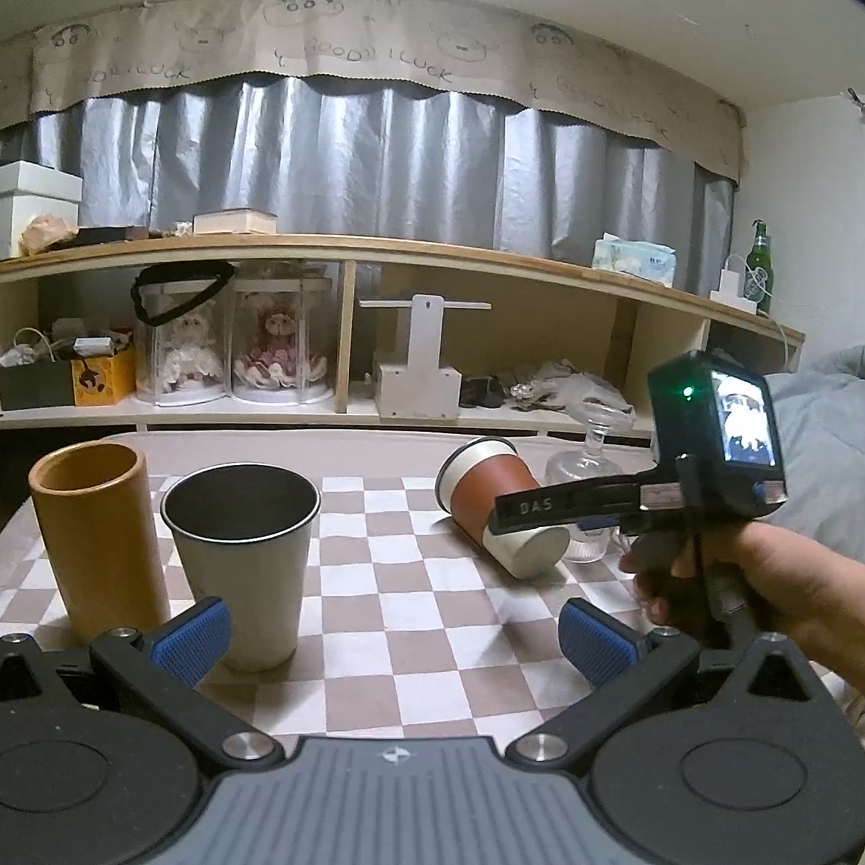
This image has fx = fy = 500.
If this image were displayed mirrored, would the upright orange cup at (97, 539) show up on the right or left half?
right
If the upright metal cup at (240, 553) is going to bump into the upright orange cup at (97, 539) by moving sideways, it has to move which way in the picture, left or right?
left
